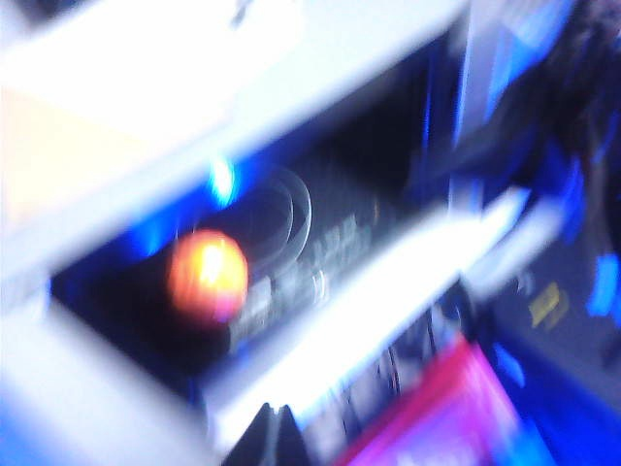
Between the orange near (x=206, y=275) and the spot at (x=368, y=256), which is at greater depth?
It's the spot at (x=368, y=256).
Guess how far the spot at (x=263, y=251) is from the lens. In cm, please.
Roughly 48.0 cm.
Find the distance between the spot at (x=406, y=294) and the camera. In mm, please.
Approximately 484 mm.
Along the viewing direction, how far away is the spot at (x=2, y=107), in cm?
The depth is 31.4 cm.
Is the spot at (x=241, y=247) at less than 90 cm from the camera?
Yes
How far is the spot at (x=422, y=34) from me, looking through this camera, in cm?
Depth: 30.5 cm.
